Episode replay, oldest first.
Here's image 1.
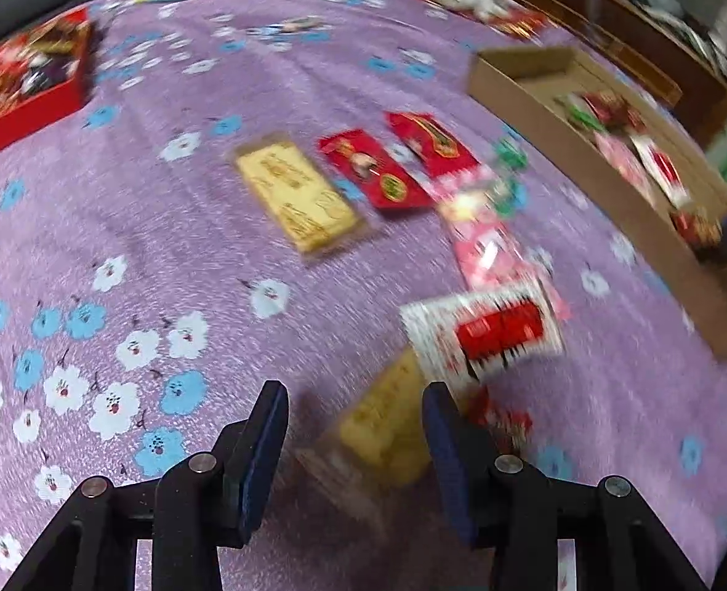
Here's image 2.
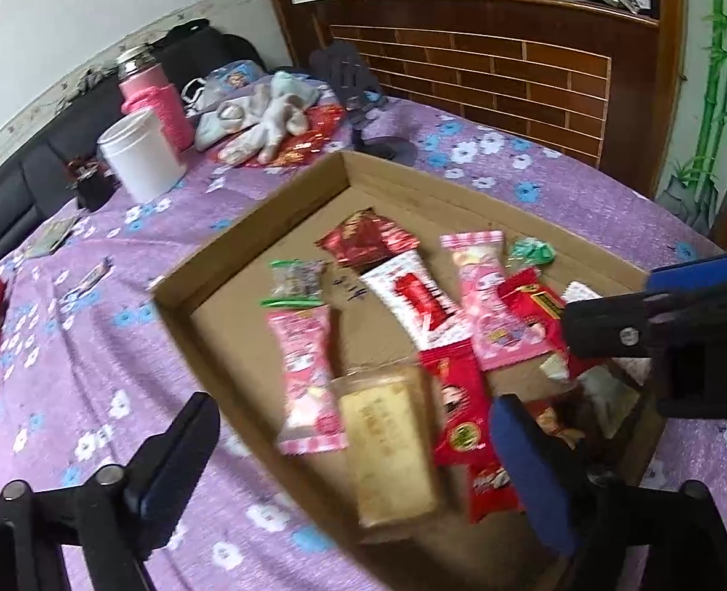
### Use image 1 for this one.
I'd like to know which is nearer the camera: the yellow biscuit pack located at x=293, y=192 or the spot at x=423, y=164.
the yellow biscuit pack located at x=293, y=192

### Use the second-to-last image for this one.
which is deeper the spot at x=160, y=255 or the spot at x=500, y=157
the spot at x=500, y=157

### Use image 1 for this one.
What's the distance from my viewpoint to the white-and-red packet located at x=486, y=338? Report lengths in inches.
approximately 5.8 in

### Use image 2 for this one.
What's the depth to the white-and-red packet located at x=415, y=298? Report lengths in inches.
approximately 8.8 in

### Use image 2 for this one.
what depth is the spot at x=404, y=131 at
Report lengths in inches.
approximately 15.0 in

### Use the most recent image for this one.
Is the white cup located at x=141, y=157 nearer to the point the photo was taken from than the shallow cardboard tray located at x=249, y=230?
no

